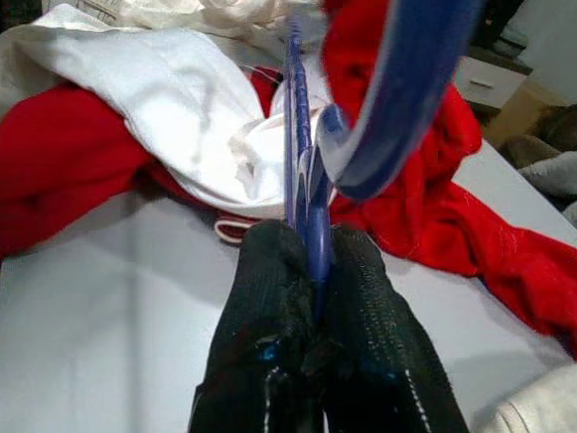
the depth at the spot at (566,323)?
=> 35.7 centimeters
Give me the direct distance from the spot at (186,92) to the spot at (566,323).
=> 36.9 centimeters
Distance, the spot at (305,340) to the spot at (131,43)?
=> 27.2 centimeters
